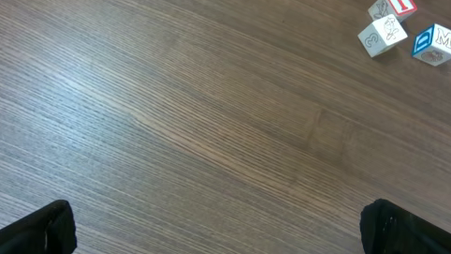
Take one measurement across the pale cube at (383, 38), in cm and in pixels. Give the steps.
Actual size ~ 3.3 cm
Edges: (373, 21), (390, 48)
Apparent size = sqrt((390 - 373)**2 + (48 - 21)**2) = 32 px
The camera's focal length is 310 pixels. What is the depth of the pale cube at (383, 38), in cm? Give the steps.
Distance = focal length * actual size / apparent size = 310 * 3.3 / 32 = 32.0 cm
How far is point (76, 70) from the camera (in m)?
0.278
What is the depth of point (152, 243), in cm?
24.7
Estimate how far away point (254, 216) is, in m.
0.267
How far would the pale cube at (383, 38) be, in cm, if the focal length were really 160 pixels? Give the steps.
Distance = focal length * actual size / apparent size = 160 * 3.3 / 32 = 16.5 cm
